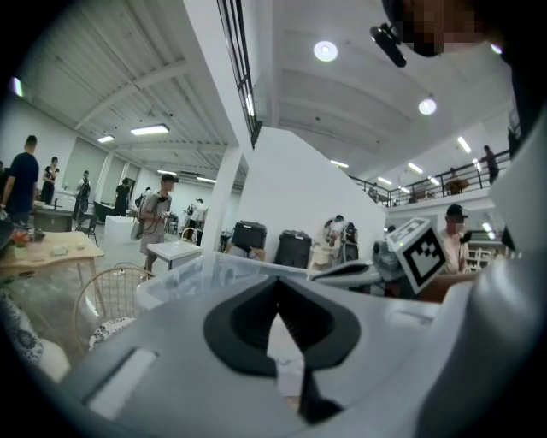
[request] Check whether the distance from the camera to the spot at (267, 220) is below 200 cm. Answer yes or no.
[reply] No
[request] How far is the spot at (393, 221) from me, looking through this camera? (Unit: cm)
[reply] Somewhere near 495.8 cm.
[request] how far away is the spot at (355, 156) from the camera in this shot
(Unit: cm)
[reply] The camera is 672.9 cm from the spot at (355, 156).
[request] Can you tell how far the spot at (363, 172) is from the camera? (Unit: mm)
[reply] I'd say 7978 mm.
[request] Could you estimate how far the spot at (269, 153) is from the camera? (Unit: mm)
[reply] It's roughly 3122 mm from the lens.
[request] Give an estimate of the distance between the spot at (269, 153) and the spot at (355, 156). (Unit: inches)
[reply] I get 257.2 in.
